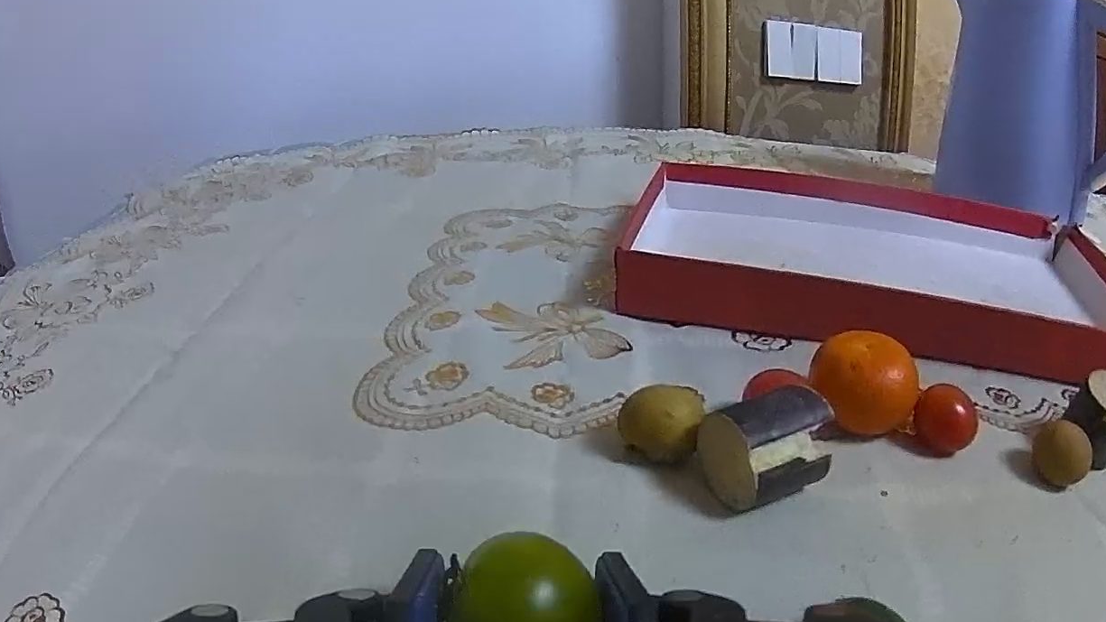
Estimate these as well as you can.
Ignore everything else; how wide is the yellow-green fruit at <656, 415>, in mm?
The physical width of the yellow-green fruit at <656, 415> comes out to 27 mm.
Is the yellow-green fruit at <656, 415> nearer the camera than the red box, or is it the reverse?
Weighing the yellow-green fruit at <656, 415> against the red box for camera distance, the nearer is the yellow-green fruit.
